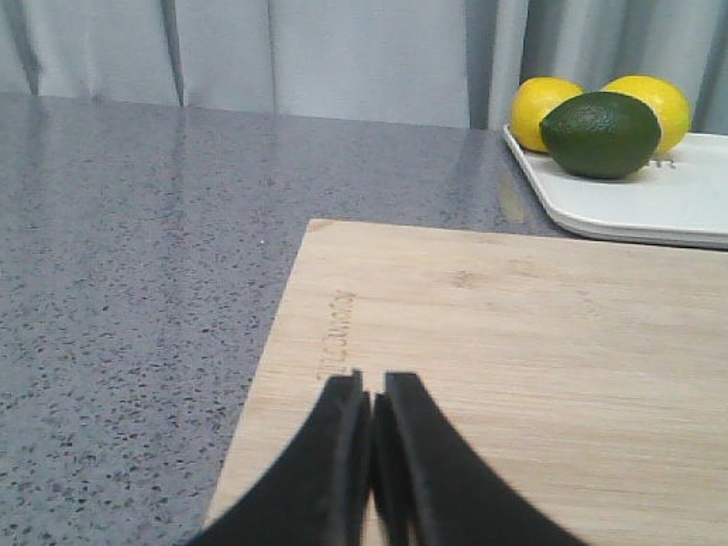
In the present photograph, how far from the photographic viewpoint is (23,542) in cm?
19.1

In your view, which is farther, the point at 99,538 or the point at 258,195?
the point at 258,195

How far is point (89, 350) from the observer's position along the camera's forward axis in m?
0.278

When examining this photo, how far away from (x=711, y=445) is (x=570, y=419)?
4.5cm

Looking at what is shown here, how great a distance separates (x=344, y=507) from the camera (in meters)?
0.086

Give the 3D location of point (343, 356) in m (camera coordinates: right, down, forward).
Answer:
(-0.008, 0.031, 0.257)

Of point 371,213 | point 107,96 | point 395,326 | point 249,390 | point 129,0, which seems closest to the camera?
point 249,390

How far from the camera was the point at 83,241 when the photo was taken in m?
0.372

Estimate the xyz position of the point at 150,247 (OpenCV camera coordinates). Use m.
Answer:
(-0.114, -0.014, 0.372)

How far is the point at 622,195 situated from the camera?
500mm

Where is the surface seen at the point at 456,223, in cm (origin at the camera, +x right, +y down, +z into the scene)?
(5.9, -3.1, 43.6)

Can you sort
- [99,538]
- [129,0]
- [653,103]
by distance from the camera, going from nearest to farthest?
[99,538] → [653,103] → [129,0]

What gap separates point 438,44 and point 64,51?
1.135ft

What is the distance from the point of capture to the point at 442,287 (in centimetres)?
31.4

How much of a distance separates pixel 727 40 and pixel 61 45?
0.639 metres

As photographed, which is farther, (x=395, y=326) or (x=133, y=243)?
(x=133, y=243)

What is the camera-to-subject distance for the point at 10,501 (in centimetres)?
20.5

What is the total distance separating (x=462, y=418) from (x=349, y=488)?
0.483 feet

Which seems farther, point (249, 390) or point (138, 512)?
point (249, 390)

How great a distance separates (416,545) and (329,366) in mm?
175

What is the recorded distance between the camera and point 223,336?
293 millimetres

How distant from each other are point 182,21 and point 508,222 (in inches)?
14.45

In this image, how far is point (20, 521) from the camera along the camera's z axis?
198mm
